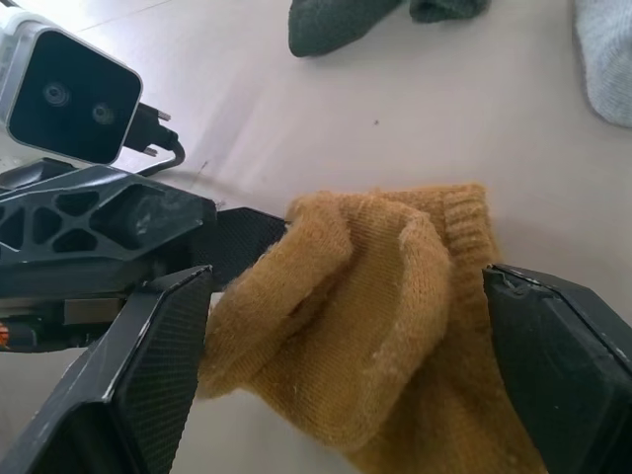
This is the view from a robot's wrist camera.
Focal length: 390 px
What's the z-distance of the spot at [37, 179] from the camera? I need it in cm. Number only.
12.0
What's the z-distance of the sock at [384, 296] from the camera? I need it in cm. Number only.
10.3
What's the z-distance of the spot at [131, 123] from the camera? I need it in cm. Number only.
17.6
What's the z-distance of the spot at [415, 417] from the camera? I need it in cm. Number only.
10.0
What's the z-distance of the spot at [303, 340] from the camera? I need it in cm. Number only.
11.3
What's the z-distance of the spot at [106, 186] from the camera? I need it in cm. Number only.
9.0
